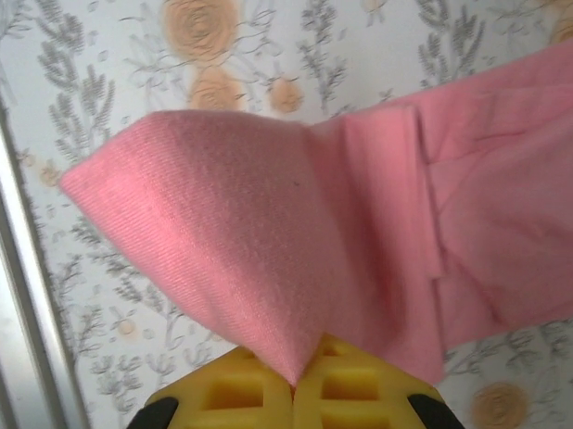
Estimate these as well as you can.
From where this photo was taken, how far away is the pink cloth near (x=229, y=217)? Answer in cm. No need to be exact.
Roughly 7 cm
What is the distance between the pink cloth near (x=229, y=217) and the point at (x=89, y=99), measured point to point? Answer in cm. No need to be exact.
Roughly 17 cm
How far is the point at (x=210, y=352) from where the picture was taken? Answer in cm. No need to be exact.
Roughly 22 cm
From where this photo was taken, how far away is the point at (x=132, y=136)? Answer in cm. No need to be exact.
Roughly 7 cm
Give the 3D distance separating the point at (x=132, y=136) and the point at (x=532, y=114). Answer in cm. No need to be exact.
Roughly 21 cm
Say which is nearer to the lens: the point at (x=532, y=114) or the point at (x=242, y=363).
The point at (x=242, y=363)
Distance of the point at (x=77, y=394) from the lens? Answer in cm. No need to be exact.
Roughly 22 cm
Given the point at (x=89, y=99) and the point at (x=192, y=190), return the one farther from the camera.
The point at (x=89, y=99)
